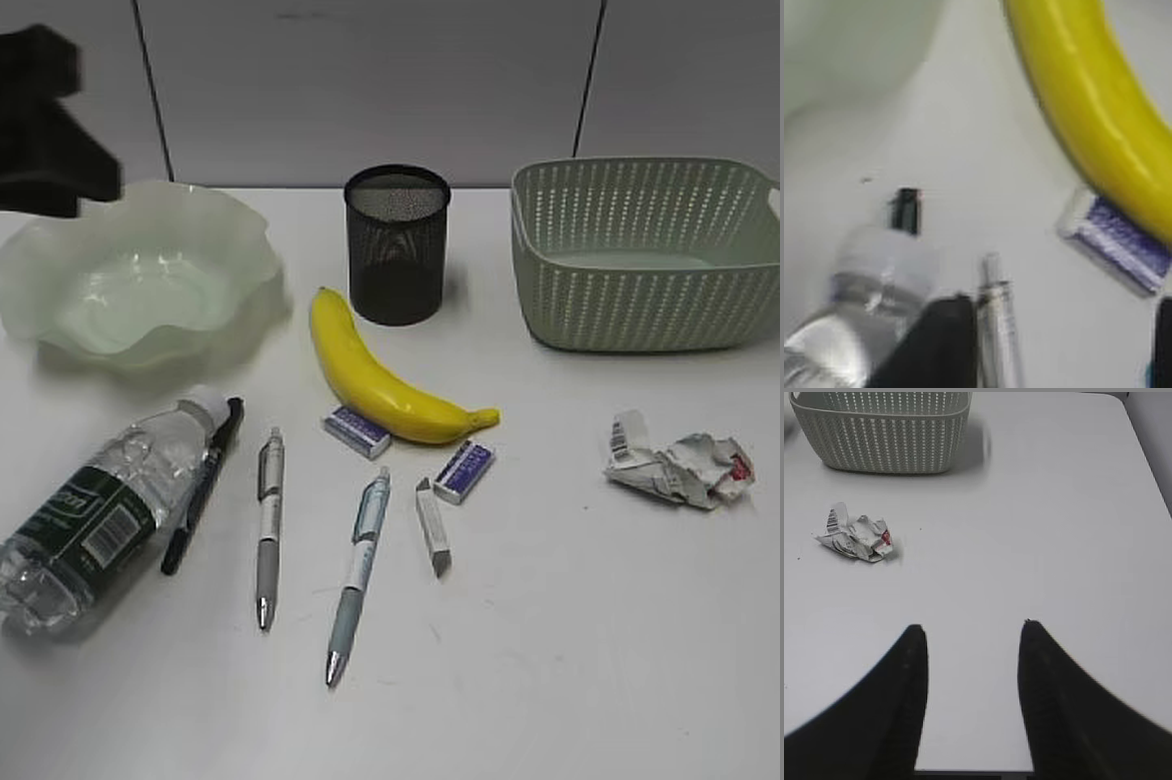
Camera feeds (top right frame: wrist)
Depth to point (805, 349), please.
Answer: 28.3 cm
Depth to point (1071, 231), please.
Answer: 36.4 cm
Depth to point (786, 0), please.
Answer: 33.7 cm
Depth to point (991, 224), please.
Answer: 35.6 cm
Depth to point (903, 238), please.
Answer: 31.0 cm
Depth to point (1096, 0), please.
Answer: 36.9 cm
